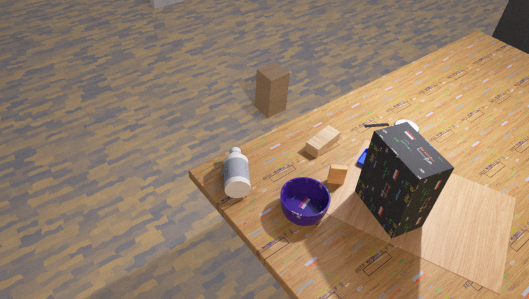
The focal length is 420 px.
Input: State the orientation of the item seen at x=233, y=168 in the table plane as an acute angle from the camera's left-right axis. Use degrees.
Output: about 84°
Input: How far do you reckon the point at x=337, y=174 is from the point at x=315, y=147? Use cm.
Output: about 10.9 cm
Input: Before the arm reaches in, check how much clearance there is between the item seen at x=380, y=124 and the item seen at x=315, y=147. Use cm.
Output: about 10.6 cm
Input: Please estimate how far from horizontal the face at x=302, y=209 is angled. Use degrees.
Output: about 0°
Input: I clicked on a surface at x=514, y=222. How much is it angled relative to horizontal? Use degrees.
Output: about 2°
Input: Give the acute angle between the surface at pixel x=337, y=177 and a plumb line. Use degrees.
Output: about 0°
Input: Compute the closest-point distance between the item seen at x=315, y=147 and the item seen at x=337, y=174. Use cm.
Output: about 7.7 cm
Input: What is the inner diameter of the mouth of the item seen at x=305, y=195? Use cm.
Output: about 11.0 cm
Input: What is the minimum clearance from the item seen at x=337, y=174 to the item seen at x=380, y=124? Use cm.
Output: about 23.4 cm
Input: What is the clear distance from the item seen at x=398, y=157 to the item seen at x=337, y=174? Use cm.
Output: about 3.2 cm
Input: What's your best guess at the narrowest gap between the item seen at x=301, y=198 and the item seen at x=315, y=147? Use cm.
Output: about 12.2 cm
